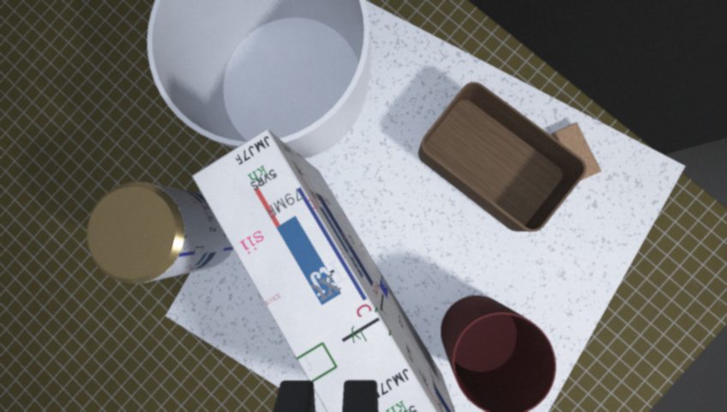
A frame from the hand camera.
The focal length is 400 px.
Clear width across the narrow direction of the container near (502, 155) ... 7cm
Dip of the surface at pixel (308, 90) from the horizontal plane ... 0°
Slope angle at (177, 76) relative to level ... 88°
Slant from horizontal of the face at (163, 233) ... 0°
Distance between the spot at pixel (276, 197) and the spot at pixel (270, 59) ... 23cm
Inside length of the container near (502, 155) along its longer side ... 12cm
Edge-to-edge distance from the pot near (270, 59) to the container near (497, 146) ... 6cm
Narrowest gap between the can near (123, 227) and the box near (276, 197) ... 4cm
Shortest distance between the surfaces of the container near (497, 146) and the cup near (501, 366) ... 6cm
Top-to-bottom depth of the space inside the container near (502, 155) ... 4cm
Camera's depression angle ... 85°
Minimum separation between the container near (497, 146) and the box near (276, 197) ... 9cm
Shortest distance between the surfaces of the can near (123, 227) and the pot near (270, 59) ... 5cm
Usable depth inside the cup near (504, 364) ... 8cm
